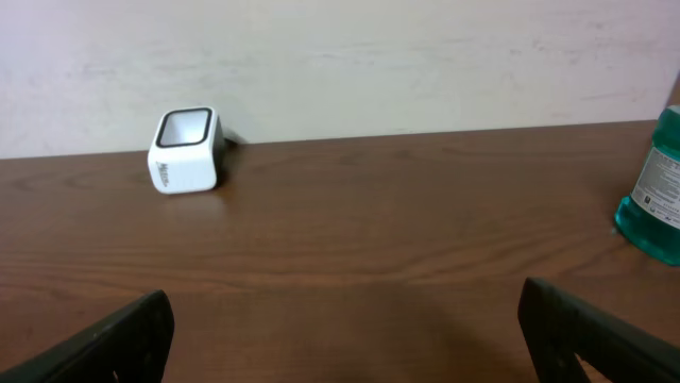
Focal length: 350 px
**Question:** am i right that the spot at pixel column 255, row 326 is further from camera than the spot at pixel column 300, row 161
**Answer:** no

**Question:** Do you think the spot at pixel column 652, row 150 or the spot at pixel column 423, row 30 is closer to the camera?
**Answer:** the spot at pixel column 652, row 150

**Question:** Please report the distance between the lens and the spot at pixel column 454, row 287. Measure in inches.
**Answer:** roughly 12.4 inches

**Question:** What's the distance from my viewpoint to the spot at pixel column 347, row 296 (inches)?
**Answer:** roughly 12.3 inches

**Question:** If I'm looking through this camera, how far away is the spot at pixel column 137, row 273 (inches)?
**Answer:** roughly 13.9 inches

**Question:** how far is the spot at pixel column 454, row 287 from the spot at pixel column 255, row 326 in real life
Measure in inches.
**Answer:** roughly 7.1 inches

